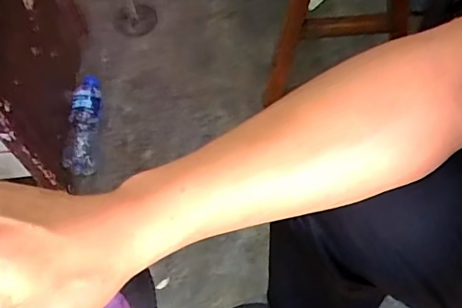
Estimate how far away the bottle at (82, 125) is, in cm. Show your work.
Opposite edges: (89, 74), (78, 176)
Actual size ≈ 21.2 cm
Size in pixels = √((89 - 78)² + (176 - 74)²) = 103 px
Focal length ≈ 470 px
Depth = focal length · actual size / size in pixels = 470 · 21.2 / 103 = 96.7 cm
